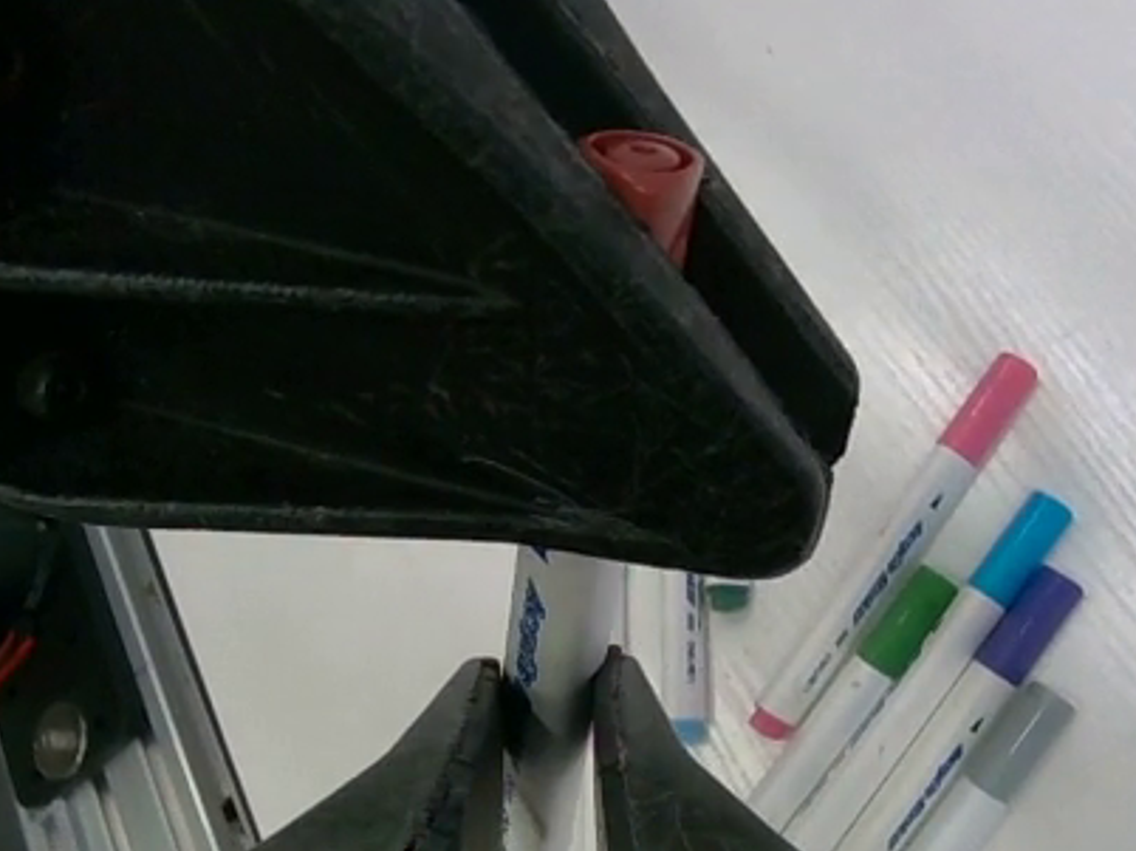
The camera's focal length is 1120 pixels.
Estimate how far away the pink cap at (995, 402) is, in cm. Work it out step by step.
Physical size ≈ 2.9 cm
Edges: (960, 453), (1025, 361)
Size in the image = √((1025 - 960)² + (453 - 361)²) = 113 px
Depth = focal length · physical size / size in the image = 1120 · 2.9 / 113 = 28.7 cm
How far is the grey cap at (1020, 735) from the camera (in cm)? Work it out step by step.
Physical size ≈ 3.0 cm
Edges: (981, 789), (1053, 691)
Size in the image = √((1053 - 981)² + (789 - 691)²) = 122 px
Depth = focal length · physical size / size in the image = 1120 · 3.0 / 122 = 27.5 cm
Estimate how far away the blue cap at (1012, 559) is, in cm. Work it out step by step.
Physical size ≈ 2.9 cm
Edges: (987, 594), (1056, 501)
Size in the image = √((1056 - 987)² + (594 - 501)²) = 116 px
Depth = focal length · physical size / size in the image = 1120 · 2.9 / 116 = 28.0 cm
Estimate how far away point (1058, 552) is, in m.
0.284
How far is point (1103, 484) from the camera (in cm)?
28.2
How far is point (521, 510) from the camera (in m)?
0.104
